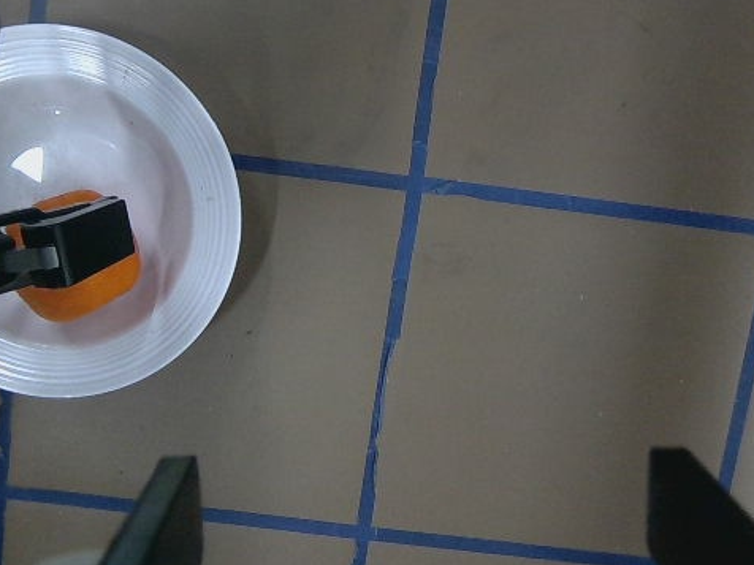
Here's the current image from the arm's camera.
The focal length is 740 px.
1. Robot, how far are your fingertips from the orange?
(1) 17.0 centimeters
(2) 96.4 centimeters
(3) 30.3 centimeters
(4) 54.0 centimeters
3
2. Tell me whether the hand should shift up or down, as the wrist camera sees it, to point at the plate at 67,108.
(1) up
(2) down
1
3. How far do I need to slide sideways to line up with the plate at 67,108?
(1) 19.0 centimeters right
(2) 19.0 centimeters left
2
